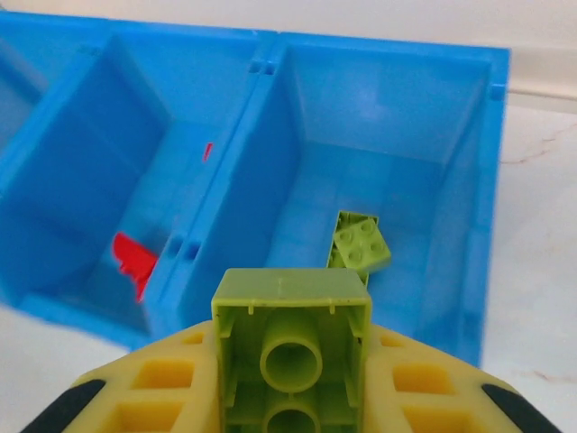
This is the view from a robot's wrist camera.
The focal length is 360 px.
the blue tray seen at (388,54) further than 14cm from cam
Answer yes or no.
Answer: yes
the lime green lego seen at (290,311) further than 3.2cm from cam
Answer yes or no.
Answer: yes
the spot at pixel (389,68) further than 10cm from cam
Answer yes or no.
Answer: yes
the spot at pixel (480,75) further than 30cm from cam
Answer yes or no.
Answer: no
